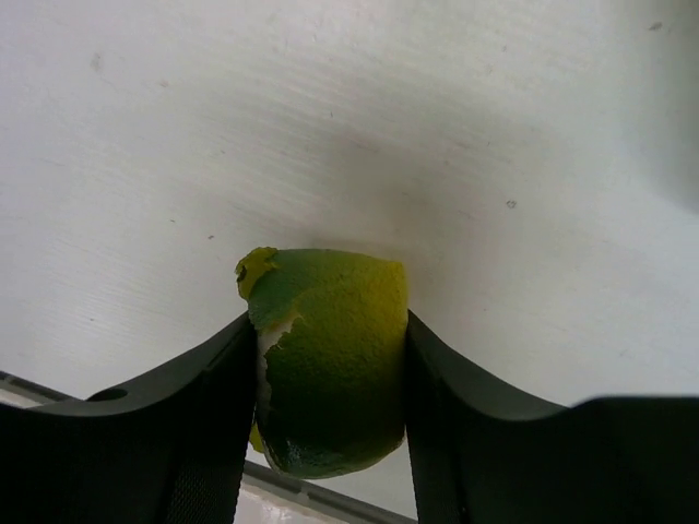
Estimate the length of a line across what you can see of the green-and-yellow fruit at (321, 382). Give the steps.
Physical size: about 6.5 cm
Edges: (321, 249), (321, 478)
Size in the image = 478 - 249 = 229 px
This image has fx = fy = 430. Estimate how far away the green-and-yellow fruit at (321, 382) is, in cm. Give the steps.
Distance from the camera = focal length * physical size / size in the image = 430 * 6.5 / 229 = 12.2 cm
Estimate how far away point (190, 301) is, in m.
0.205
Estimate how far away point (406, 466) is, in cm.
23.9
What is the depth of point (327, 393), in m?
0.113
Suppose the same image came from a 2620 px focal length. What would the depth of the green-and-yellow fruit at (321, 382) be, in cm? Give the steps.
Distance from the camera = focal length * physical size / size in the image = 2620 * 6.5 / 229 = 74.4 cm
